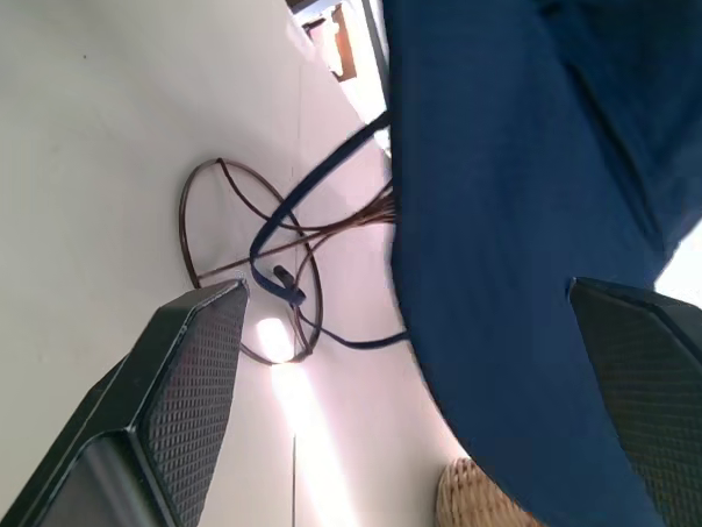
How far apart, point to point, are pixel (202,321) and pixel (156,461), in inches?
0.9 in
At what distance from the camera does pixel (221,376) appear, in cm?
8.4 cm
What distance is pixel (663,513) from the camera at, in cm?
7.5 cm
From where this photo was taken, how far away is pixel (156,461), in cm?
6.0 cm
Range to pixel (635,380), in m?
0.081 m
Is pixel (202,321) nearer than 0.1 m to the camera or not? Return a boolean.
true
